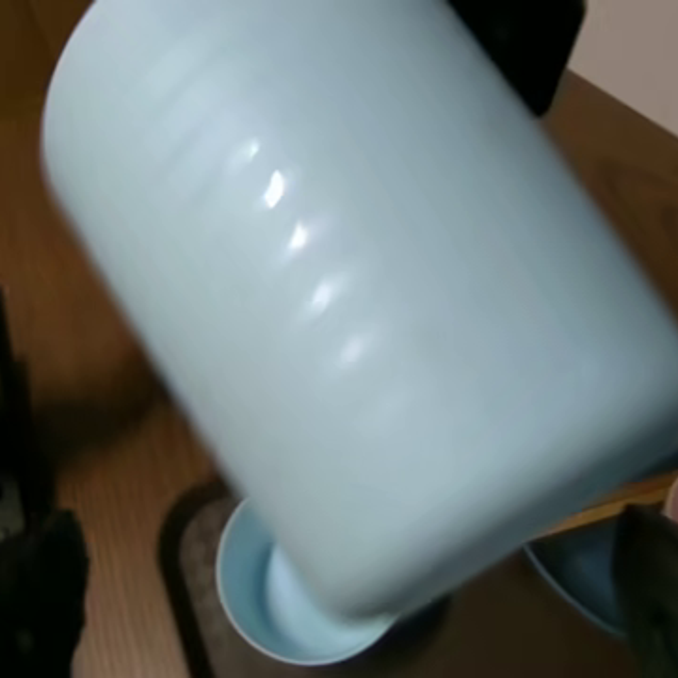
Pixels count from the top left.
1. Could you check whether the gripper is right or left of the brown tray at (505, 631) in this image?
left
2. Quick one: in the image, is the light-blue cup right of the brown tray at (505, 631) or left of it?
left
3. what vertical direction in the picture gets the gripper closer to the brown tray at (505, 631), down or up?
down
